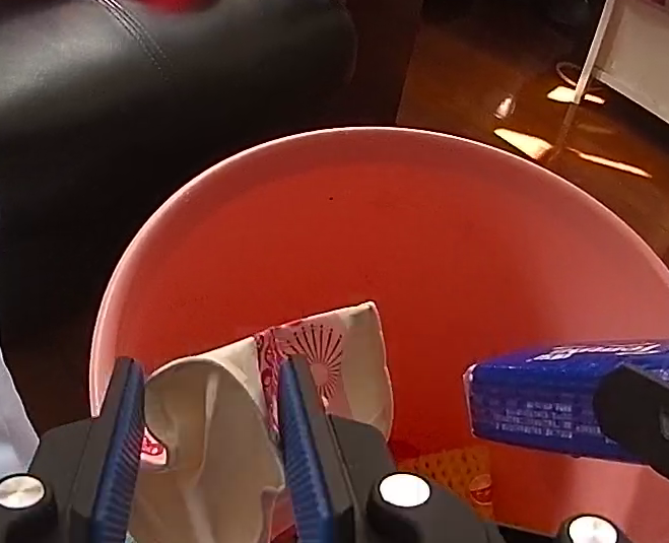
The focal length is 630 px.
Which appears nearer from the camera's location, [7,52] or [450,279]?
[450,279]

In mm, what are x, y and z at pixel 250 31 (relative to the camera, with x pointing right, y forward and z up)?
(-92, 683, 276)

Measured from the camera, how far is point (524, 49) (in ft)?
5.142

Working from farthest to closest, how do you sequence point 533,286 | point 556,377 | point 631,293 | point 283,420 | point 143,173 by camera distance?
point 143,173
point 533,286
point 631,293
point 556,377
point 283,420

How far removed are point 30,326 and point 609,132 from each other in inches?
49.92

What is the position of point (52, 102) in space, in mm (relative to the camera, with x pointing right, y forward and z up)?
(-269, 544, 163)

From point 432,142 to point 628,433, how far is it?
0.558 feet

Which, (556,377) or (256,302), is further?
(256,302)

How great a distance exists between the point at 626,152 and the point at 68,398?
1227 mm

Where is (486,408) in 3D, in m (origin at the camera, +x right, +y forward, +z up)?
(0.046, 0.182, -0.041)

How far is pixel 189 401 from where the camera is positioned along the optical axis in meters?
0.118

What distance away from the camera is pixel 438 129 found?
121.3 cm

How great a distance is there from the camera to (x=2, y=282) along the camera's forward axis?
0.605m

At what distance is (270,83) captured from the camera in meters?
0.702

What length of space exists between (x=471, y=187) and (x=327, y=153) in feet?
0.226

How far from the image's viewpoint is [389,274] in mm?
308

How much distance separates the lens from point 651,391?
0.425 feet

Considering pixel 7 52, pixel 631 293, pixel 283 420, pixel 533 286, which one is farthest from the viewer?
pixel 7 52

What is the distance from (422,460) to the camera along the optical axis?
358 millimetres

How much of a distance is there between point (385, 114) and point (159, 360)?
83.7cm

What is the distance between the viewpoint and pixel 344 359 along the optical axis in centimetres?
16.6

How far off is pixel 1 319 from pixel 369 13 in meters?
0.609
